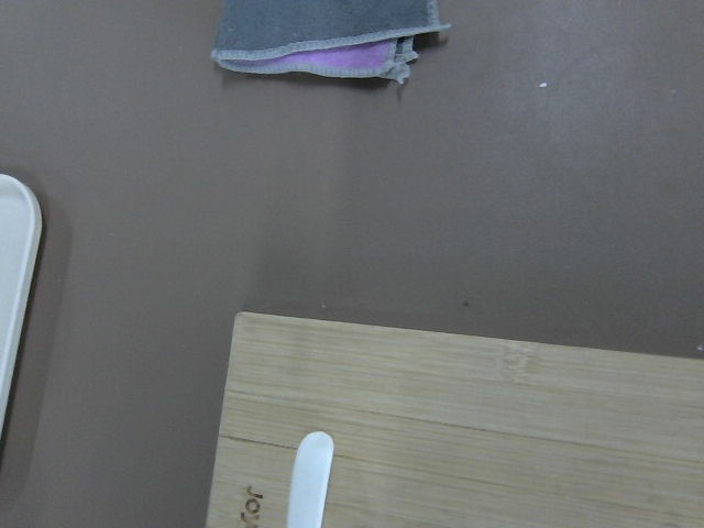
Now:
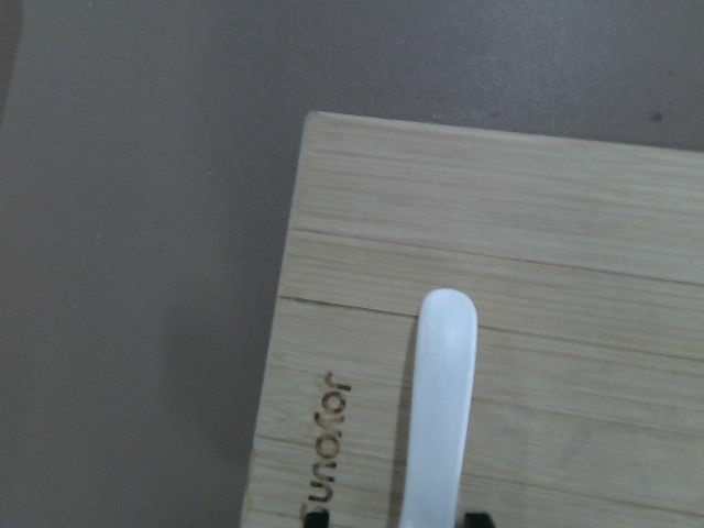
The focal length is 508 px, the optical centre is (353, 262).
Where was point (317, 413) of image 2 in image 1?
[242, 512]
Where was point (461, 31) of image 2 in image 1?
[339, 246]
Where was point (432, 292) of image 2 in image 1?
[309, 434]
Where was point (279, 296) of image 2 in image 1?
[220, 435]
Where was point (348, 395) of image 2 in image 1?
[261, 501]
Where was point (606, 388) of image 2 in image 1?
[420, 499]
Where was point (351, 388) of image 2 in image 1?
[263, 497]
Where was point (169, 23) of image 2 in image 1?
[159, 245]
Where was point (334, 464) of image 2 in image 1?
out of view
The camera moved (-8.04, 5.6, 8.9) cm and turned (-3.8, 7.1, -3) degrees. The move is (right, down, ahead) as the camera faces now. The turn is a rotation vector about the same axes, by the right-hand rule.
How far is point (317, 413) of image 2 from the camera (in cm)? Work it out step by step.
In image 1: (242, 512)
Lens distortion: small
With the camera's turn undone = (242, 512) rotated by (3.8, -7.1, 3) degrees = (166, 472)
Disparity in x = 166 - 317 = -151 px
Pixels from centre = 166 - 353 = -187 px
Depth = (focal length · move right - pixels from centre · move ahead) / disparity = (508 · (-8.04) - (-187) · 8.9) / (-151) = (-4084.32 - (-1664.3)) / (-151) = -2420.02 / (-151) = 16.0 cm
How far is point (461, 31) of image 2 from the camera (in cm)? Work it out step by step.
In image 1: (339, 246)
Lens distortion: small
With the camera's turn undone = (339, 246) rotated by (3.8, -7.1, 3) degrees = (277, 209)
Disparity in x = 277 - 461 = -184 px
Pixels from centre = 277 - 353 = -76 px
Depth = (focal length · move right - pixels from centre · move ahead) / disparity = (508 · (-8.04) - (-76) · 8.9) / (-184) = (-4084.32 - (-676.4)) / (-184) = -3407.92 / (-184) = 18.5 cm
